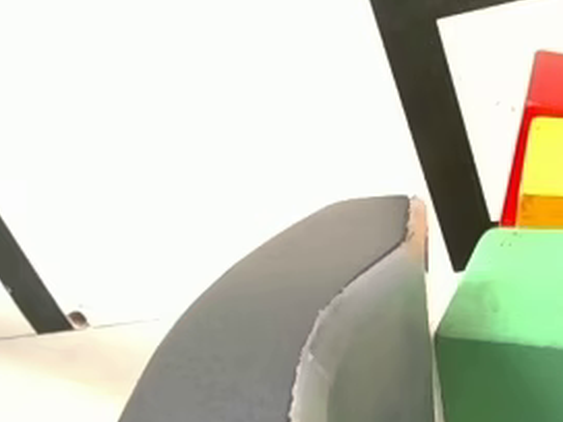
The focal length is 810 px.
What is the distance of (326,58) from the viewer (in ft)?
0.847

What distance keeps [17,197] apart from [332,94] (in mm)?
137

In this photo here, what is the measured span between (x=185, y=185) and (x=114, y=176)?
2.7 centimetres

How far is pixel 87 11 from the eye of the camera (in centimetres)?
27.7

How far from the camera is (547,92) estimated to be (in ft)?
0.691

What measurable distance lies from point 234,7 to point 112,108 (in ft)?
0.202

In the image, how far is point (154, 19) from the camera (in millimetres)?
271

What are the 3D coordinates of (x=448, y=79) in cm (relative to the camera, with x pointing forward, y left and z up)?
(24.7, -5.1, 4.0)

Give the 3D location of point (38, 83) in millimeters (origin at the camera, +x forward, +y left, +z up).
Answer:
(298, 81, 43)

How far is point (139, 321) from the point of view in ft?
1.127

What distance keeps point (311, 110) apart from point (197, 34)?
0.140ft

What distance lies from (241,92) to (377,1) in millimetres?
56

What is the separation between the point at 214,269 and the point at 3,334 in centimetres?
11.6

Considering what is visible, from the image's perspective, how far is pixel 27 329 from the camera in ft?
1.203

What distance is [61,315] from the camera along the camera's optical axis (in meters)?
0.355

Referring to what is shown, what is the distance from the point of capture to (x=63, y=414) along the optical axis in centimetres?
39.1

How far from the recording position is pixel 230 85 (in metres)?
0.274

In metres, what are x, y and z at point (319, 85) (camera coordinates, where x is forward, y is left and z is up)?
(0.263, -0.013, 0.040)
